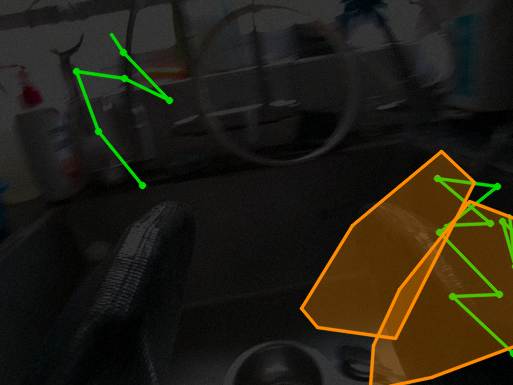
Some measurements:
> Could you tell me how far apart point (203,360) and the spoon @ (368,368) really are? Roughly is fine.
22 cm.
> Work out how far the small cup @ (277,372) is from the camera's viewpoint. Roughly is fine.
44 cm.
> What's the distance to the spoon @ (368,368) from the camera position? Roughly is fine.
43 cm.
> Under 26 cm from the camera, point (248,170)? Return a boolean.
False
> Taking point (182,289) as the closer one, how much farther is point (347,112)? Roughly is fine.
45 cm.
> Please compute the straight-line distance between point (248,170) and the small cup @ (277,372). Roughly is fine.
27 cm.
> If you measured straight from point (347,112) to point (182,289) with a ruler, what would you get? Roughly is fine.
49 cm.
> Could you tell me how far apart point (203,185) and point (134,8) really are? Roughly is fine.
26 cm.
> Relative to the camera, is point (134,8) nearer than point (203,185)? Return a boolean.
True
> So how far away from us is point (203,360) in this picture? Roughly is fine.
50 cm.
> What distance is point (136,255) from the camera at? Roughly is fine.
7 cm.
